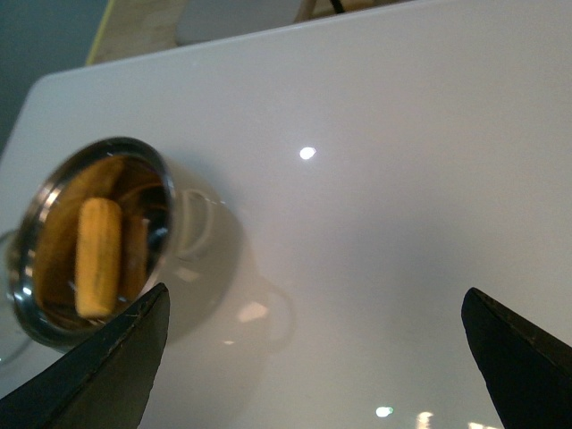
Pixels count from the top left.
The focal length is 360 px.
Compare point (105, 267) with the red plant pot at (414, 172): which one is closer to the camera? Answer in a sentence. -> I don't see a red plant pot.
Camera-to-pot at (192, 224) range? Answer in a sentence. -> Looking through the camera, the pot at (192, 224) is about 36.2cm away.
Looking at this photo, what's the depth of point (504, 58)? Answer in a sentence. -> Seen from the camera, point (504, 58) lies at a depth of 45.3cm.
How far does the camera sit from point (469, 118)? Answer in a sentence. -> Point (469, 118) is at a depth of 43.9cm.
